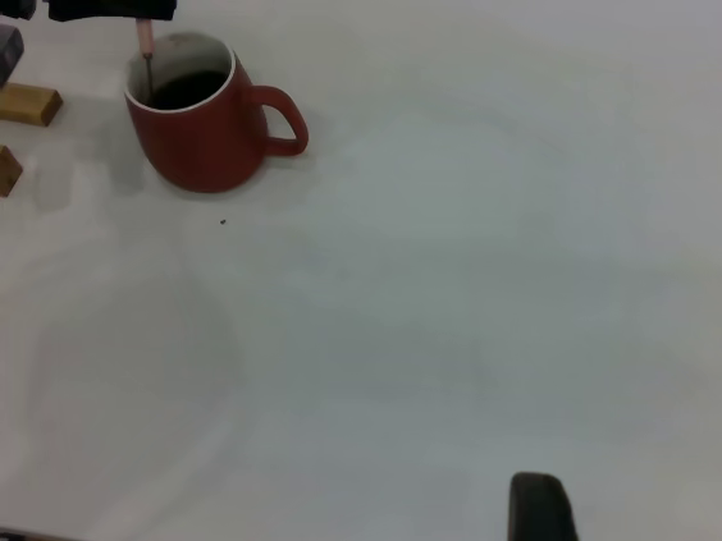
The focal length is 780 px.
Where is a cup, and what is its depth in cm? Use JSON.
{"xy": [192, 127], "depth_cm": 53.7}
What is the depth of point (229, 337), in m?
0.543
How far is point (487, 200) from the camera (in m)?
0.595
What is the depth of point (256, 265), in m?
0.572
